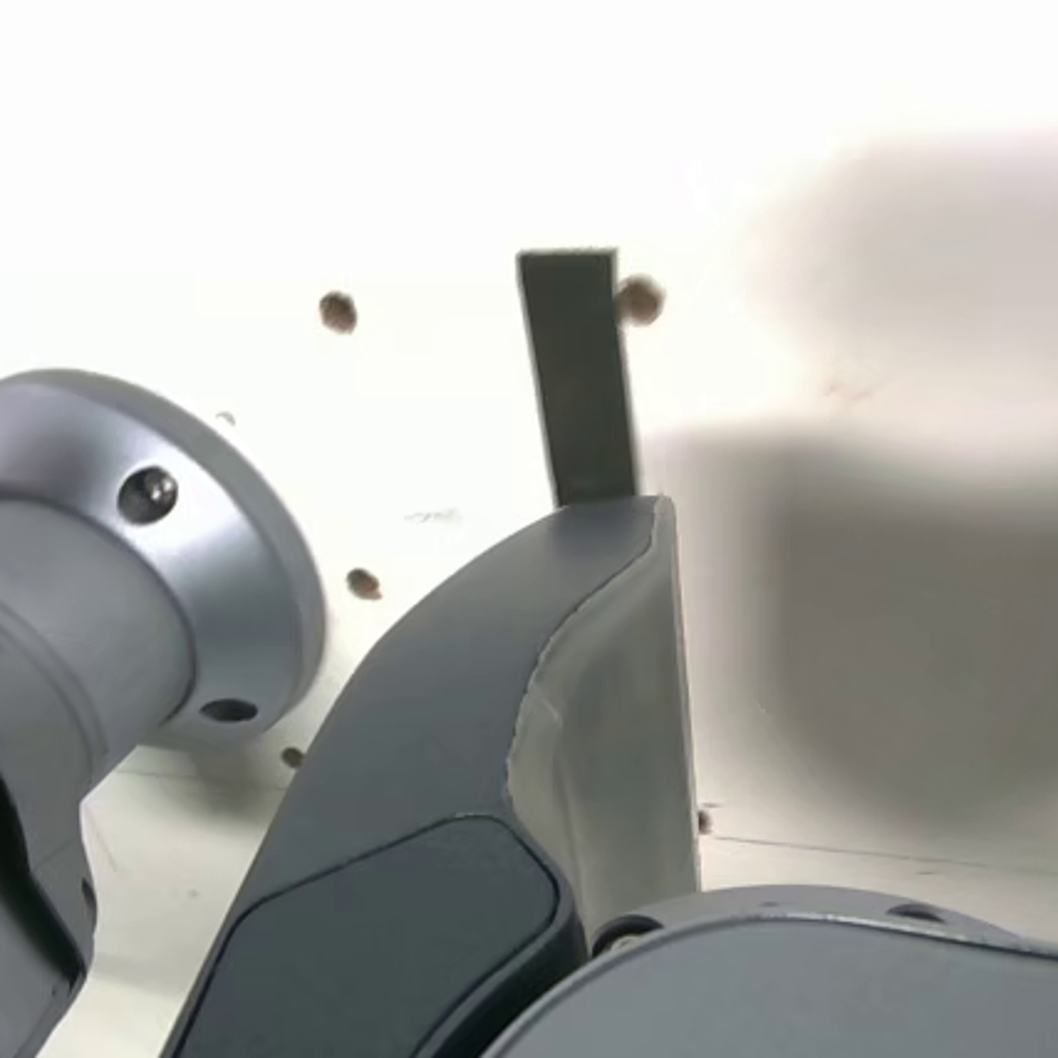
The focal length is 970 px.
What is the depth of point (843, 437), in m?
0.191
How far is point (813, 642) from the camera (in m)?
0.218
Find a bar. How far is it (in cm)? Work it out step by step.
Location: (578, 372)
Edges: (536, 380), (624, 371)
Apparent span = √((624 − 536)² + (380 − 371)²) = 88 px
Actual span ≈ 1.9 cm
Depth = focal length × actual span / apparent span = 970 × 1.9 / 88 = 20.9 cm
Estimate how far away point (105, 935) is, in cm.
34.6
